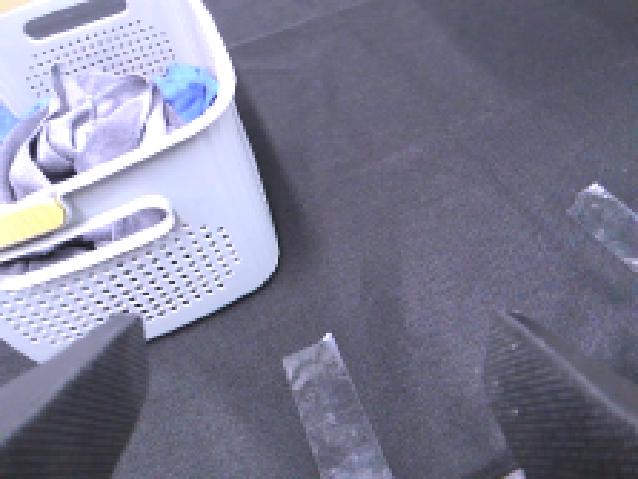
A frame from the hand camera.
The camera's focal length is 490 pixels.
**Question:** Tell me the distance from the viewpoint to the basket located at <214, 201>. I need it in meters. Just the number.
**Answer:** 0.341

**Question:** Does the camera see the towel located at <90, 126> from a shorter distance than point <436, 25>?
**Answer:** Yes

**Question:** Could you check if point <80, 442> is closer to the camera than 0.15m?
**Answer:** Yes

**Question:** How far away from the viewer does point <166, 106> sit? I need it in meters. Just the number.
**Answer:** 0.440

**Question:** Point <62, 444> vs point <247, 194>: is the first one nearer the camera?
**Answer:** Yes

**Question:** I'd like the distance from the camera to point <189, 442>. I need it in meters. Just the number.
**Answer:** 0.366

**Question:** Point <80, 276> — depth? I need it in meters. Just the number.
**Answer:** 0.335

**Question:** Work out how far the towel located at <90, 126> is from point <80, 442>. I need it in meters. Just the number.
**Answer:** 0.405

